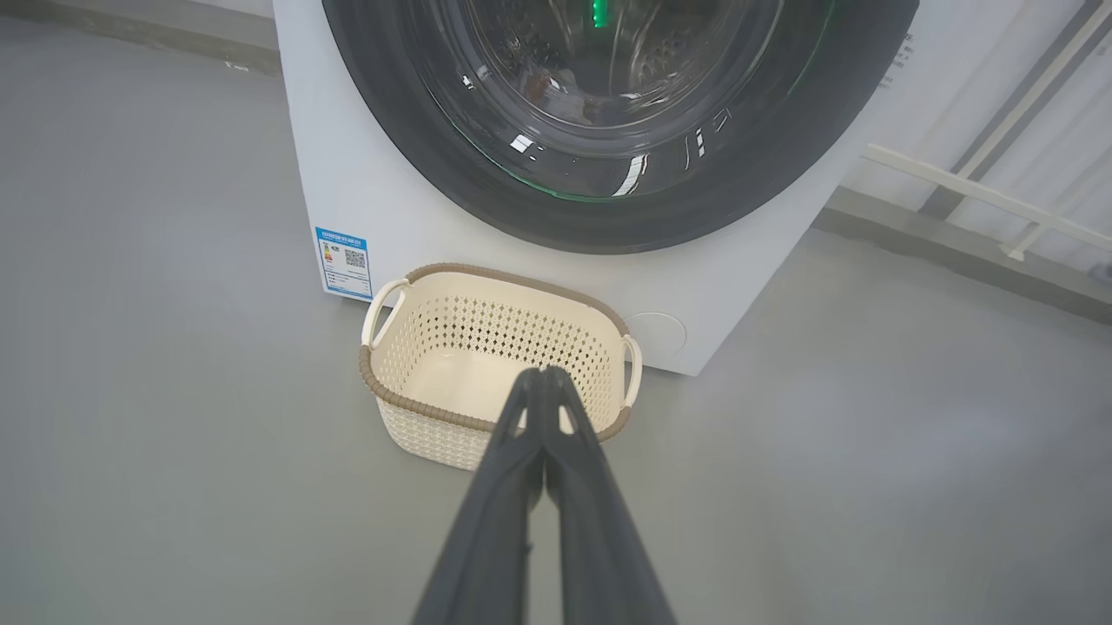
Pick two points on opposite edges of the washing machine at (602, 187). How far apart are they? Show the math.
Physical span: about 58.1 cm
Endpoints: (303, 187), (834, 187)
Span in the image = 834 - 303 = 531 px
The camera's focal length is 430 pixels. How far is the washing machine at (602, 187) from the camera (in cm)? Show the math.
Distance from the camera = focal length * physical span / span in the image = 430 * 58.1 / 531 = 47.0 cm
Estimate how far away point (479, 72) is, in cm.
41.2
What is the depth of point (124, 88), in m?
0.859
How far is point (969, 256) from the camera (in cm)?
124.4
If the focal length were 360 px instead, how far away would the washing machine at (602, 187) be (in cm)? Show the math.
Distance from the camera = focal length * physical span / span in the image = 360 * 58.1 / 531 = 39.4 cm
